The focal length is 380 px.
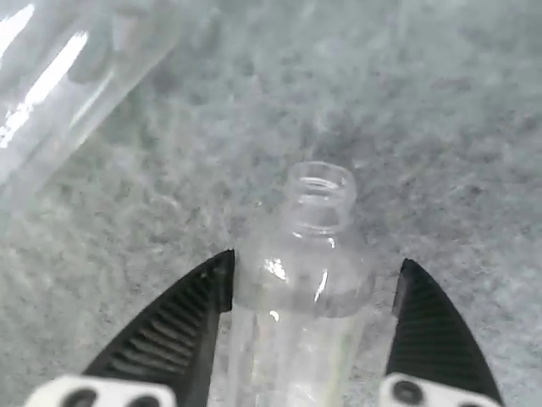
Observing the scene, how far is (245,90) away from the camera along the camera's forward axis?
11.5cm

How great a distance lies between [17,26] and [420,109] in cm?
12.3

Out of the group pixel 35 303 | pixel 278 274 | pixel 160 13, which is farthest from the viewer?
pixel 35 303

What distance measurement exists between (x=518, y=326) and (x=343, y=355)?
6.7cm

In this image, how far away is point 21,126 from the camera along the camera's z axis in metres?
0.128

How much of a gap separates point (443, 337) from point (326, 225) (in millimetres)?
46

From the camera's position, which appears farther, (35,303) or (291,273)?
(35,303)

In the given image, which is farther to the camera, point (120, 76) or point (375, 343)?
point (375, 343)

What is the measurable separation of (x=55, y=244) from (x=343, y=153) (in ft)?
0.376

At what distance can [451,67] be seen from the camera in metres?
0.107

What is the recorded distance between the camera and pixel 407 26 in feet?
0.339

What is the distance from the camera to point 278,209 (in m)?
0.128

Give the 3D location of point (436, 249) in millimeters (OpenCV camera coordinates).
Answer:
(55, 16, 133)

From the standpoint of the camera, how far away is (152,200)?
135 mm

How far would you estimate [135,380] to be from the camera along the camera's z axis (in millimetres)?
79

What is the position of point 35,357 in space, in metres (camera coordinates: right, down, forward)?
(-0.114, 0.072, 0.179)

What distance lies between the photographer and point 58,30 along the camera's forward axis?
0.113 m

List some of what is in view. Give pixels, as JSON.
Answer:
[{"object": "uncapped clear bottle", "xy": [314, 246]}]
